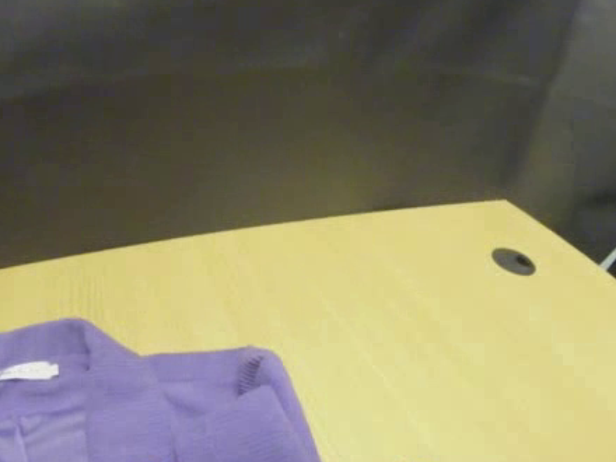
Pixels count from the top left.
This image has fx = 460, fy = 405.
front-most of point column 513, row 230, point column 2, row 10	Point column 2, row 10.
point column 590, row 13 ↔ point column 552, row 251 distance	41.9cm.
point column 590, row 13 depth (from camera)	49.2cm.
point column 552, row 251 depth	52.0cm.
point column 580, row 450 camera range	24.5cm.
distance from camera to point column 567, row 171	62.9cm.
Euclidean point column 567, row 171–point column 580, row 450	52.7cm.
